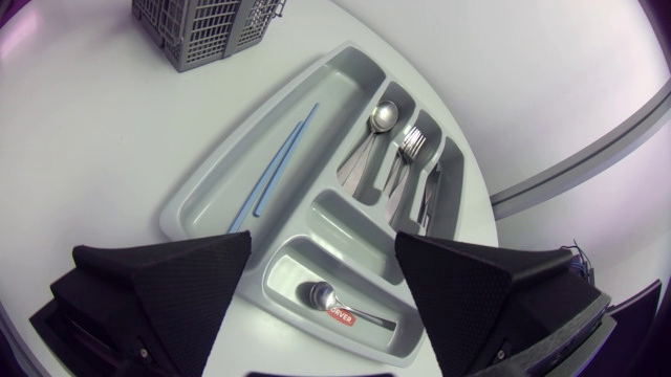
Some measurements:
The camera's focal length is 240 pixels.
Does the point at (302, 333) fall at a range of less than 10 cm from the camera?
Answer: no
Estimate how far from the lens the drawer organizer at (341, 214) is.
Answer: About 23.2 cm.
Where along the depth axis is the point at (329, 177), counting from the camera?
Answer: Depth: 21.8 cm.
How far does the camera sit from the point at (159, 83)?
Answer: 21.2 cm.
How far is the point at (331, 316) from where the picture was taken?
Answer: It's about 20.6 cm away.
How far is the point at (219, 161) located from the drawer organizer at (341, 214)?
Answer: That's roughly 12.4 cm.
